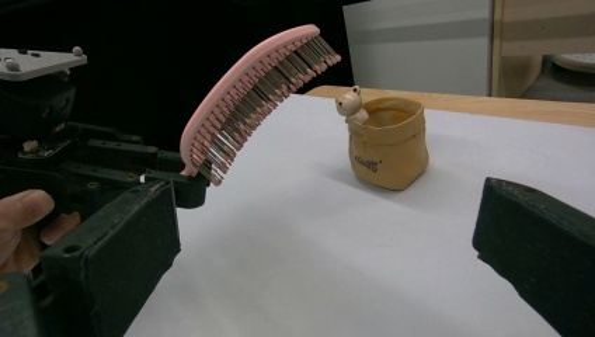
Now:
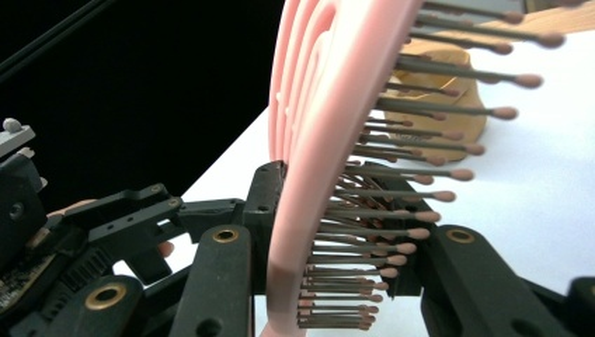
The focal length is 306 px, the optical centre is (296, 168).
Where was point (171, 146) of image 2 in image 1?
[142, 131]
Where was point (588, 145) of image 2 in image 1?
hidden
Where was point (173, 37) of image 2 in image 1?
[176, 29]
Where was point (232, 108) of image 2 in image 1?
hidden
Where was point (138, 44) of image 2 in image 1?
[140, 25]
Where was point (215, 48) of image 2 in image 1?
[213, 52]
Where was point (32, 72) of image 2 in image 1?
[22, 17]
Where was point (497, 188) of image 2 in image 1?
[421, 217]
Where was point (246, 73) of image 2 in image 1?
hidden
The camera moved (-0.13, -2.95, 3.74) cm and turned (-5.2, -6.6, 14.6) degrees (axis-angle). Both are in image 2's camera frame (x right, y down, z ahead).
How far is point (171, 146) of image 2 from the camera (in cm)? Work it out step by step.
In image 1: (142, 131)
Lens distortion: small
Corrected for the turn = (142, 131) rotated by (5.2, 6.6, -14.6) degrees = (175, 140)
Parallax in y = 140 - 146 = -6 px, too small to triangulate
Estimated depth ~ 120.5 cm
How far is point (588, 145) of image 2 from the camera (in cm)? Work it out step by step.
In image 1: hidden, so can't triangulate
Estimated depth ~ 21.6 cm
